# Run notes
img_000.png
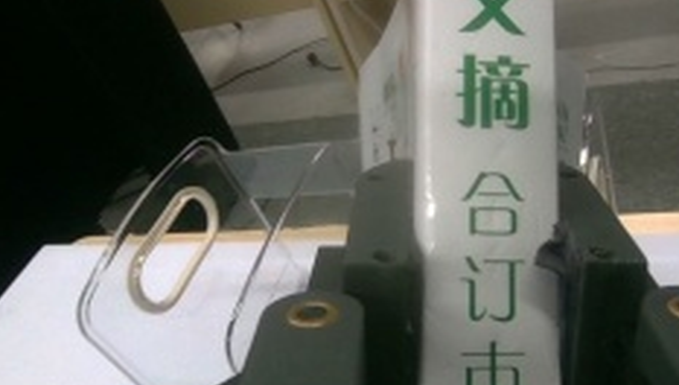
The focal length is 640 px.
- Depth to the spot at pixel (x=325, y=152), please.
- I'd estimate 37.8 cm.
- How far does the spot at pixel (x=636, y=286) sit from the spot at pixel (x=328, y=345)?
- Around 3.8 cm.
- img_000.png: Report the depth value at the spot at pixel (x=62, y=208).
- Roughly 164.6 cm from the viewpoint.
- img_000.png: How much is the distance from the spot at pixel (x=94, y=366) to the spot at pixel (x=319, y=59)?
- Close to 180.5 cm.
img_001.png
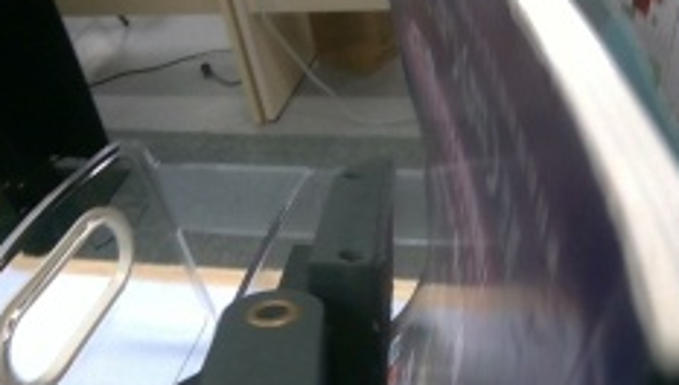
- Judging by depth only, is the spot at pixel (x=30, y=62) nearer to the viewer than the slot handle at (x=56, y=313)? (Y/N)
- N
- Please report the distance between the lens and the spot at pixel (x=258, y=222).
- Estimated at 29.4 cm.
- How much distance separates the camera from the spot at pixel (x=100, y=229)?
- It's 27.5 cm away.
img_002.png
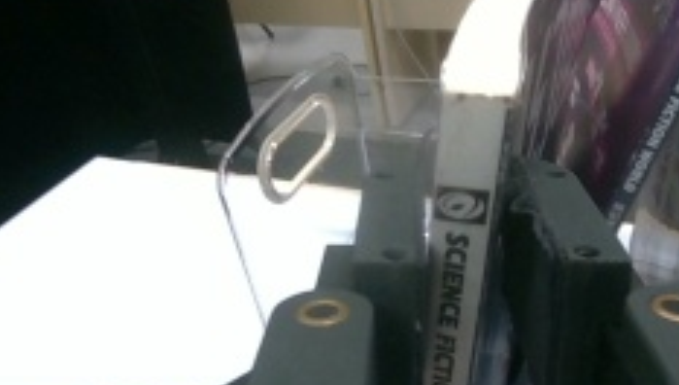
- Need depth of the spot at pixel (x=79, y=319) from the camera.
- Maybe 45.5 cm.
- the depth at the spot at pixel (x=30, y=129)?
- Its depth is about 149.0 cm.
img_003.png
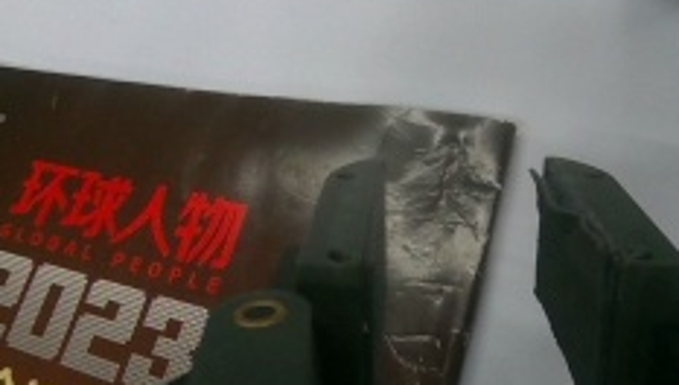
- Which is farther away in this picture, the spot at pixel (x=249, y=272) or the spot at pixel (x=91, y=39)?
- Farther: the spot at pixel (x=91, y=39)
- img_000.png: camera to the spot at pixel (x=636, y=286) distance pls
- 7.3 cm, roughly.
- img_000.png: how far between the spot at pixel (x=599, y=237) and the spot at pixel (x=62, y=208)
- Best guess: 172.2 cm.
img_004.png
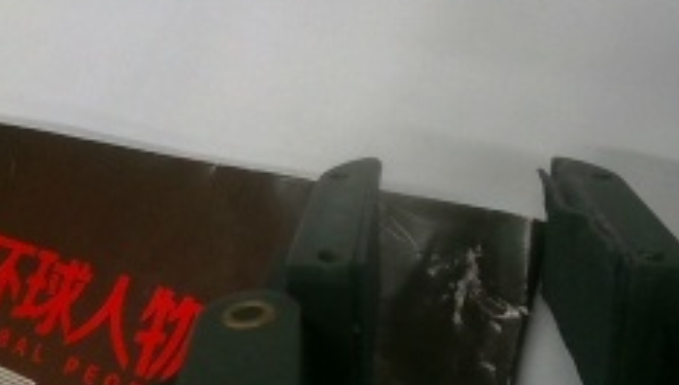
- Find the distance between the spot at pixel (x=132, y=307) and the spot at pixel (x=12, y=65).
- Close to 10.5 cm.
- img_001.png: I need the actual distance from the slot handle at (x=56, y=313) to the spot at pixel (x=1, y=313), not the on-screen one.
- They're about 20.0 cm apart.
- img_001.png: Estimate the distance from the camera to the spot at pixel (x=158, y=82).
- That's 208.0 cm.
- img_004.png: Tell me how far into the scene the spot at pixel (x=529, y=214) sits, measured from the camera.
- 10.9 cm, roughly.
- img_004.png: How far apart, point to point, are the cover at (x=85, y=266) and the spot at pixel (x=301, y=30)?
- I'd say 7.3 cm.
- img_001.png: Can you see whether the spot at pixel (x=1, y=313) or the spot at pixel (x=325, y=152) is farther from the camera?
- I'd go with the spot at pixel (x=325, y=152).
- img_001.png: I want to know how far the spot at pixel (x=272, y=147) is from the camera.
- The camera is 170.0 cm from the spot at pixel (x=272, y=147).
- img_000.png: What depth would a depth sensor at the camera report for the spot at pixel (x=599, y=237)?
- Maybe 7.8 cm.
